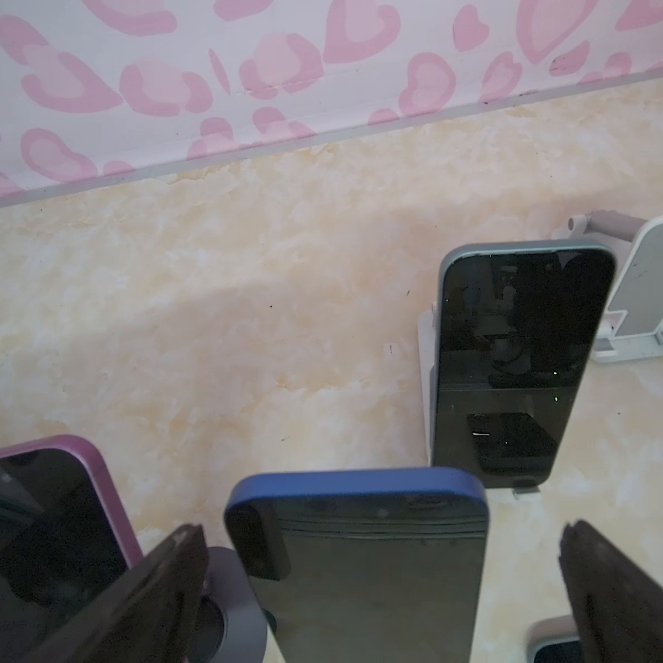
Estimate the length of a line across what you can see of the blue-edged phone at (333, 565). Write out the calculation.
Real span ≈ 6.8 cm
Edges: (243, 565), (483, 565)
Span in pixels = 483 − 243 = 240 px
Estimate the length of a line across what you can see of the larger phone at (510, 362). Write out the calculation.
Real span ≈ 7.0 cm
Edges: (436, 357), (585, 367)
Span in pixels = √((585 − 436)² + (367 − 357)²) = 149 px
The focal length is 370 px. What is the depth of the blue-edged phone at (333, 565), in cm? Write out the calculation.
Distance from the camera = focal length × real span / span in pixels = 370 × 6.8 / 240 = 10.5 cm
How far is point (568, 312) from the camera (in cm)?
15.9
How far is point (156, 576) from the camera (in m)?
0.074
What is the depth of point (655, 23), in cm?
35.7
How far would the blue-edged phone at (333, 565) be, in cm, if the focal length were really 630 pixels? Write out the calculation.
Distance from the camera = focal length × real span / span in pixels = 630 × 6.8 / 240 = 17.9 cm
